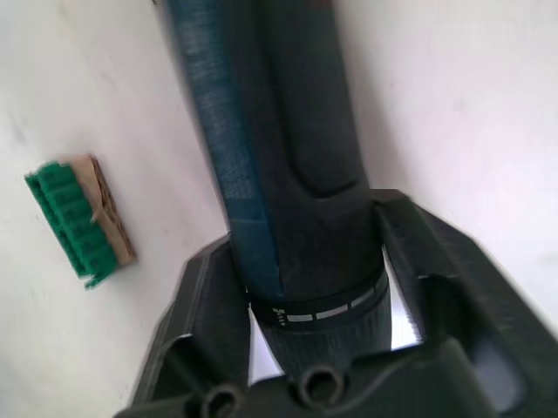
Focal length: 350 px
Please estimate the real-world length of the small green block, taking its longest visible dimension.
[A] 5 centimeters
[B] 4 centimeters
A
